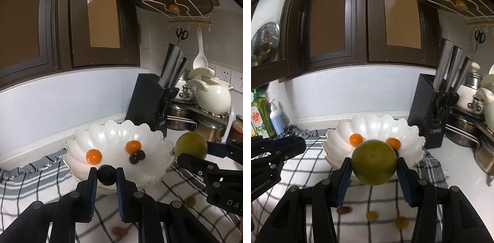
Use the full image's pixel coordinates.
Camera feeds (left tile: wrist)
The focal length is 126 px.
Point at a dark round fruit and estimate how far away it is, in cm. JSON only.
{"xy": [106, 175], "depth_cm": 11.3}
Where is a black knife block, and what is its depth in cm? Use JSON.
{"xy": [145, 102], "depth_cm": 38.4}
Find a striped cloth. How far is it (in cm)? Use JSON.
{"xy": [11, 196], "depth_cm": 24.7}
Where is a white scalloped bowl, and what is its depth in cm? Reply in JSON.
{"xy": [154, 141], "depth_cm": 36.1}
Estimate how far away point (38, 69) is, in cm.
38.6
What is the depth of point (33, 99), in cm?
31.5
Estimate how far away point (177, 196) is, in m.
0.237
